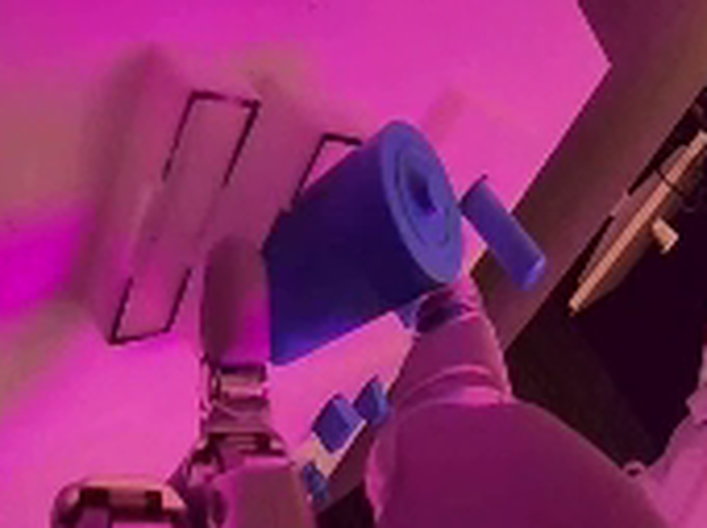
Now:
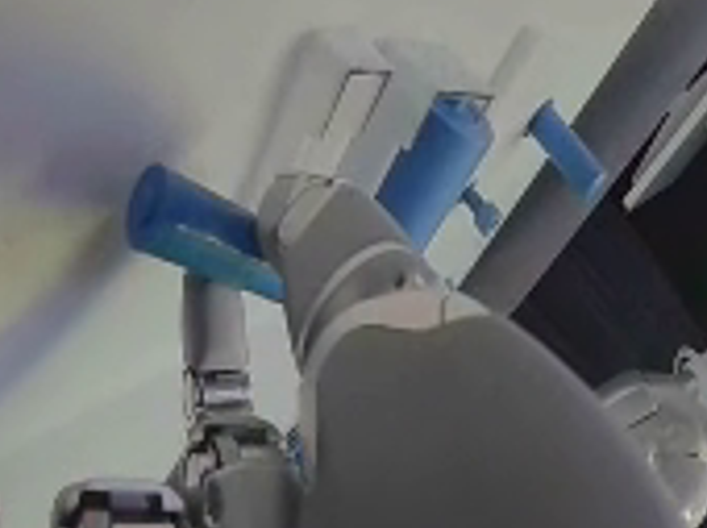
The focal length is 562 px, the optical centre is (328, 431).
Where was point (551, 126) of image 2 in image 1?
[487, 209]
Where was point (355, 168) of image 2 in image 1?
[235, 232]
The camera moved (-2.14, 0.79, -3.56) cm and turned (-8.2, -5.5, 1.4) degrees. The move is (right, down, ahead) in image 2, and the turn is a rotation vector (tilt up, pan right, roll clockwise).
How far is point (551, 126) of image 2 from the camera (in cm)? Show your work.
Match in image 1: (487, 209)
Lens distortion: too large to triangulate
Estimated depth: about 23.7 cm
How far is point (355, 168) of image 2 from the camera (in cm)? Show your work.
Match in image 1: (235, 232)
Lens distortion: too large to triangulate
Estimated depth: about 15.6 cm
